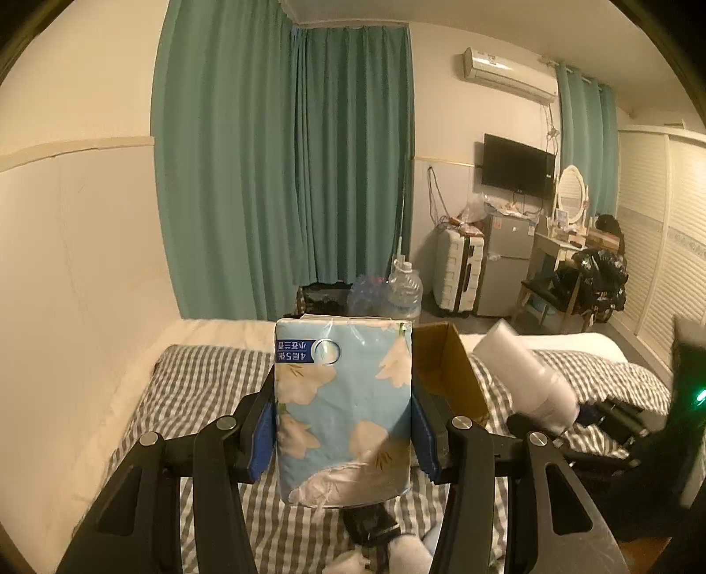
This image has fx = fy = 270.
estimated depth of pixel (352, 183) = 2079 mm
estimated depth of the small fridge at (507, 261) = 1736 mm
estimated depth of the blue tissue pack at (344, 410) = 85 mm
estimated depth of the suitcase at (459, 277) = 1815 mm
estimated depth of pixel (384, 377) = 91 mm
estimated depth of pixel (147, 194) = 543 mm
